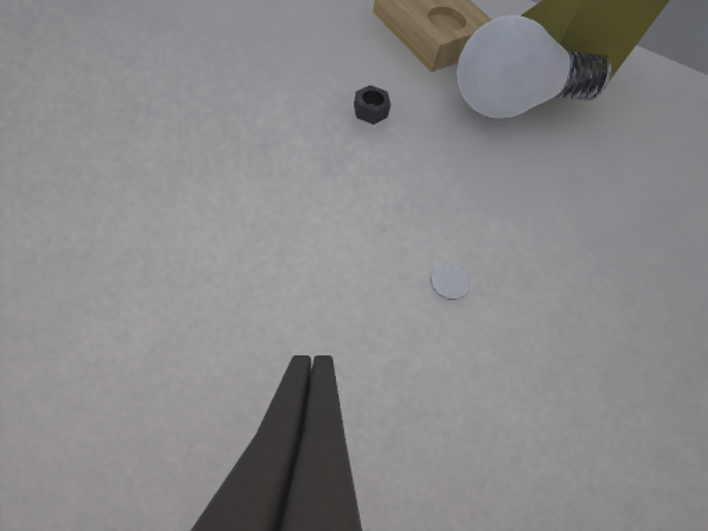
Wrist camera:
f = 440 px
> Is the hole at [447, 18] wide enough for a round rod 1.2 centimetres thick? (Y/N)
Y
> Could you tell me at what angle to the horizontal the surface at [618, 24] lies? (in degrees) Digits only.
90
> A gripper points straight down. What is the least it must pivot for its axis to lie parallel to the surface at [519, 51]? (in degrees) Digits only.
54
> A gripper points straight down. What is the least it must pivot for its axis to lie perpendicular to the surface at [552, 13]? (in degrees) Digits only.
90
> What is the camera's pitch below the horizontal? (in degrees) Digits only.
61
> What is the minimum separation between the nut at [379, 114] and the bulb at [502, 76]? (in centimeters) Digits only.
4.2
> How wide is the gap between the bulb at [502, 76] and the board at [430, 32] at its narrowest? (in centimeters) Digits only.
1.5
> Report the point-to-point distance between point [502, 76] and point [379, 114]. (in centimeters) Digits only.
6.9
